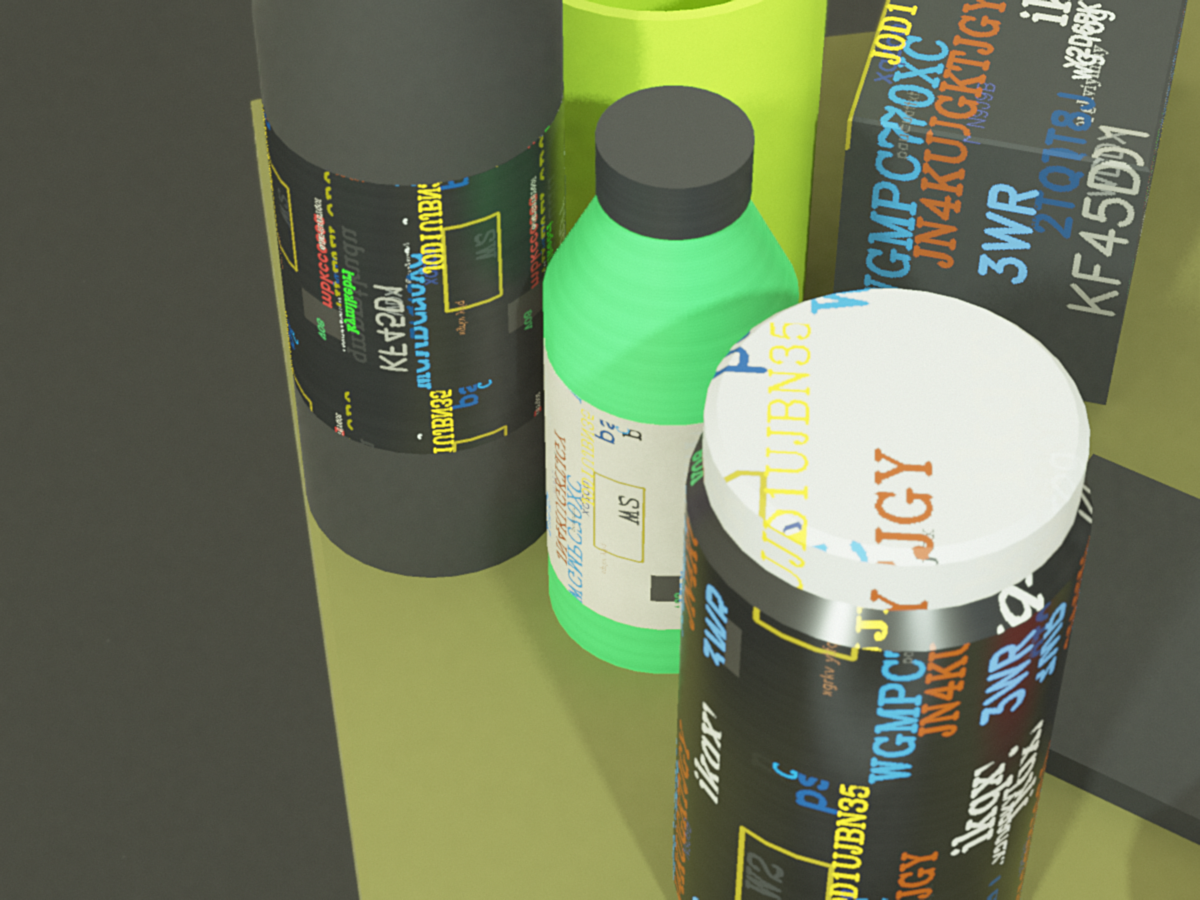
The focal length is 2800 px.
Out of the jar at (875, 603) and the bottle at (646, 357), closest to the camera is the jar.
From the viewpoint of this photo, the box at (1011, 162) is 61.1 cm away.
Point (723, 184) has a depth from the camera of 51.7 cm.
